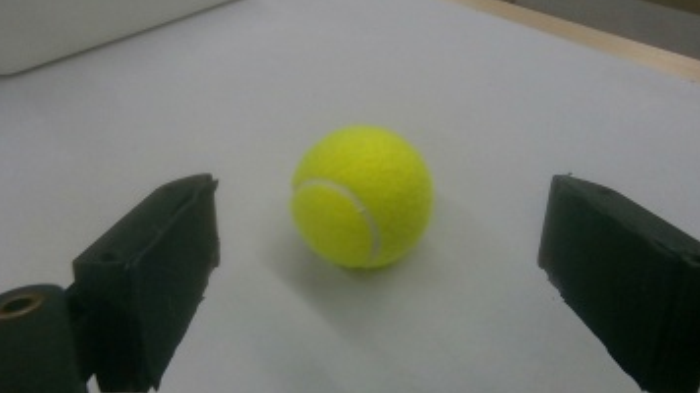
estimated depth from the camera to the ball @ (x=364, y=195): 17.5 centimetres
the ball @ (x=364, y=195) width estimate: 6.3 centimetres
